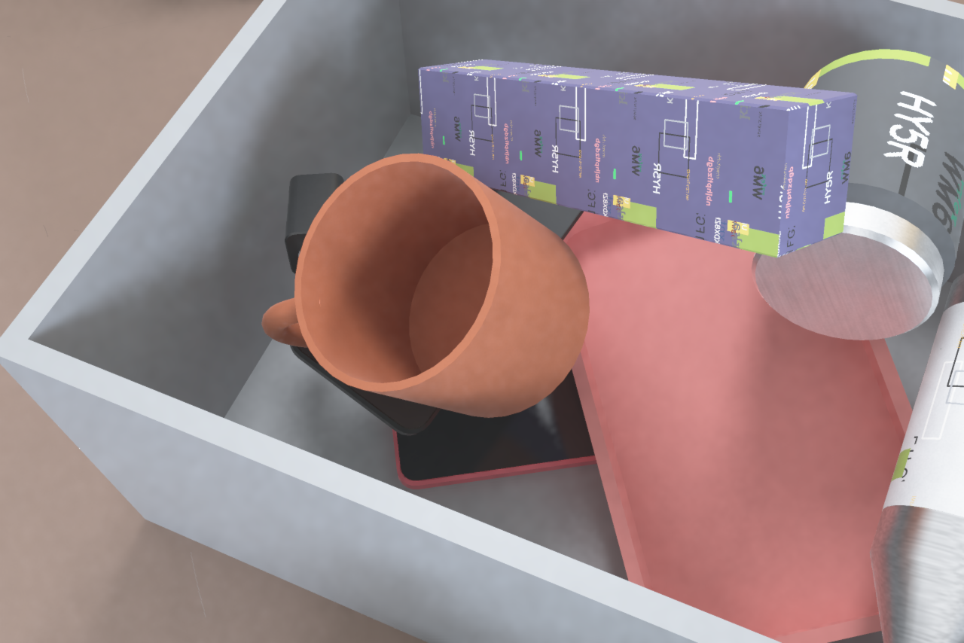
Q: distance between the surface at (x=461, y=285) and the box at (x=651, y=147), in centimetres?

11.4

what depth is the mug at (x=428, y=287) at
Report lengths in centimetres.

41.5

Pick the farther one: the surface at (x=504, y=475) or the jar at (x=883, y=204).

surface at (x=504, y=475)

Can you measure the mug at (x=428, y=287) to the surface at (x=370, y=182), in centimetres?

7.4

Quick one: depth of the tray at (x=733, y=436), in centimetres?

44.3

